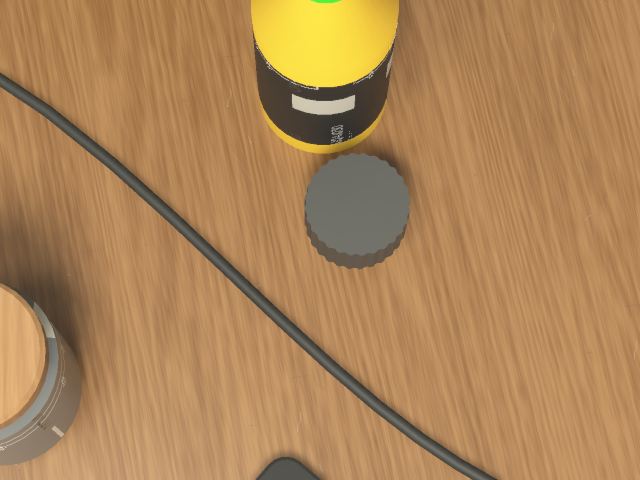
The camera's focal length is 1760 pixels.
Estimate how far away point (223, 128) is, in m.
0.862
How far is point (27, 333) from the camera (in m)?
0.732
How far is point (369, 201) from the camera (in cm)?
82.4
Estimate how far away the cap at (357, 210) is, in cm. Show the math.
Actual size: about 5.4 cm
Edges: (357, 154), (357, 267)
Size in pixels = 267 - 154 = 113 px
Depth = focal length * actual size / size in pixels = 1760 * 5.4 / 113 = 84.1 cm
